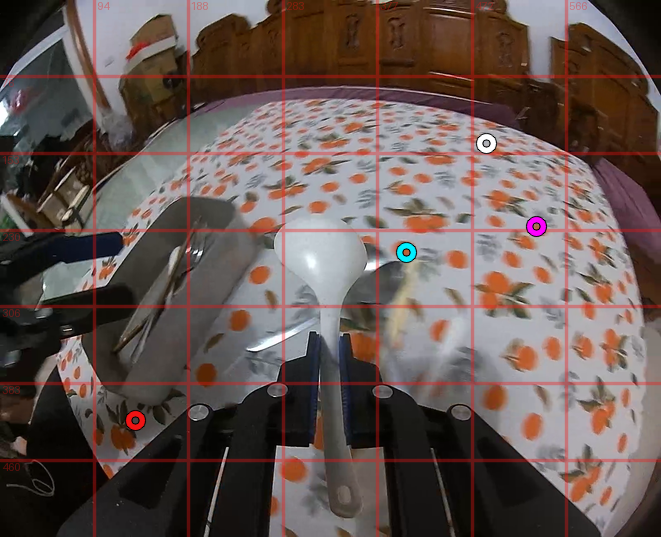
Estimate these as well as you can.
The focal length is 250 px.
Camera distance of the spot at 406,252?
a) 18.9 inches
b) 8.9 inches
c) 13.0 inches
b
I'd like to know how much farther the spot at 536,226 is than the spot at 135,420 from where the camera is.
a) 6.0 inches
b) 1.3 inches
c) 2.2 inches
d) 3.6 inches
c
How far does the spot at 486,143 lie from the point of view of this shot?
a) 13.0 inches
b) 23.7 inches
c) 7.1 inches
a
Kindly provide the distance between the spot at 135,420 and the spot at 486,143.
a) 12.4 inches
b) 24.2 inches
b
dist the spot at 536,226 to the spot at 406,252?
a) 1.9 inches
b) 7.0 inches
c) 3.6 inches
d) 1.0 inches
b
